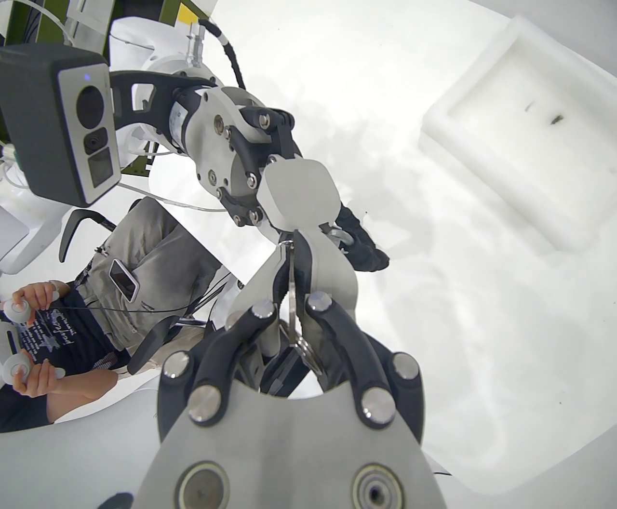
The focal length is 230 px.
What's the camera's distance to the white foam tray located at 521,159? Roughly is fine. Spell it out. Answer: twenty-seven centimetres
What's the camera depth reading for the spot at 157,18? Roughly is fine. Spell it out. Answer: seventy-five centimetres
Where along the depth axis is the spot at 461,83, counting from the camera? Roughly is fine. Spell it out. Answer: twenty-seven centimetres
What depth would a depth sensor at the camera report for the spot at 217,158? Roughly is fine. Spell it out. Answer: sixteen centimetres
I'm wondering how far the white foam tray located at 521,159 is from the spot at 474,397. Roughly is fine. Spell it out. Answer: thirty-six centimetres
